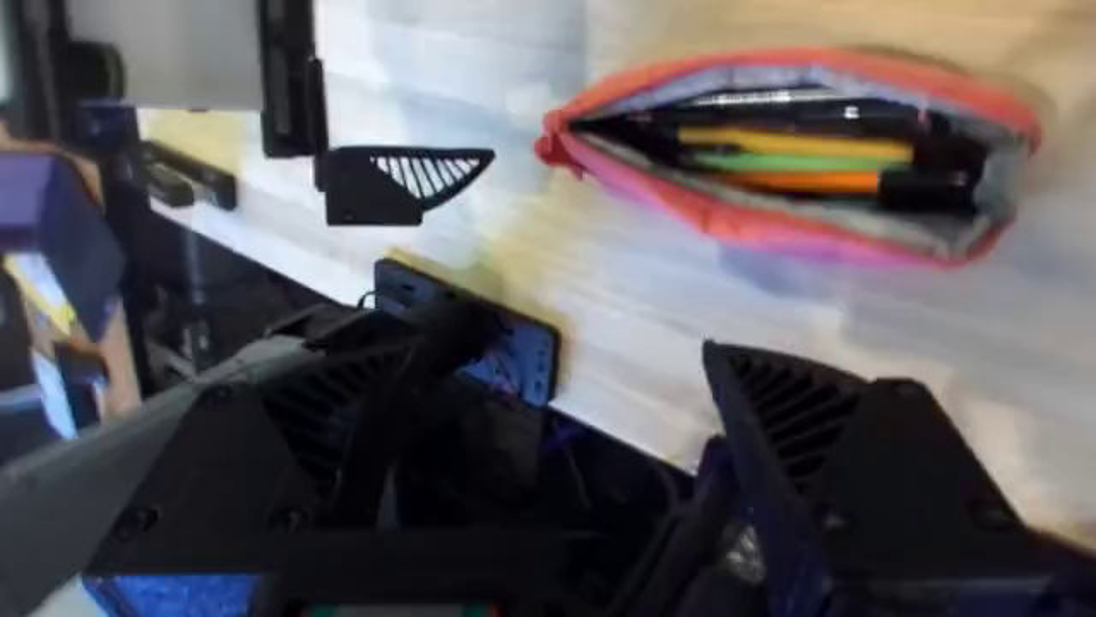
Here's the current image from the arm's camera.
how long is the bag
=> 21.1 centimetres
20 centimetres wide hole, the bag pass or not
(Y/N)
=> Y
